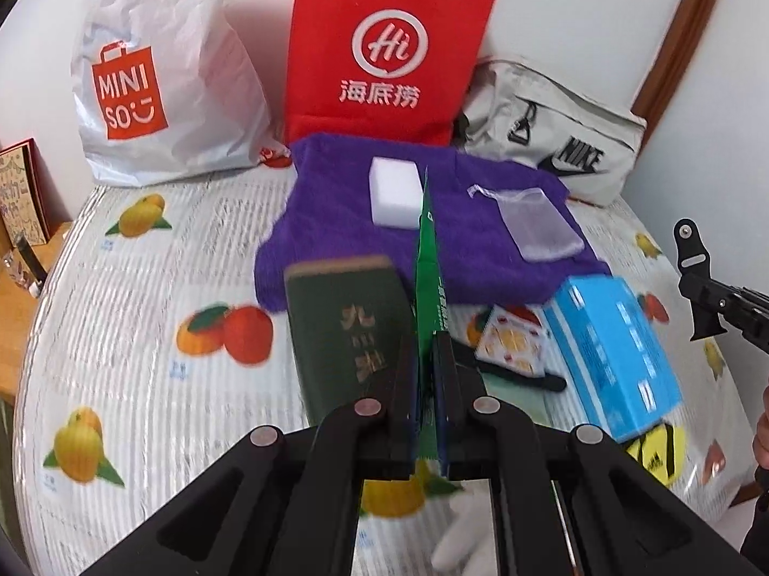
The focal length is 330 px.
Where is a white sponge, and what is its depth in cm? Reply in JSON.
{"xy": [395, 192], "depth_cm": 32.9}
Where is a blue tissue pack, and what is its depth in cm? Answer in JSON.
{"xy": [612, 356], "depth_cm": 23.7}
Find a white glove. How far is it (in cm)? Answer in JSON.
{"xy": [466, 529], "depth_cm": 17.0}
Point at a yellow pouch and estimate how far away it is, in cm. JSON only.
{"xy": [653, 449], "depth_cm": 21.1}
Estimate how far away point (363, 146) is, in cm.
37.7
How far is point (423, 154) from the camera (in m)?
0.398
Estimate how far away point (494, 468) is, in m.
0.063
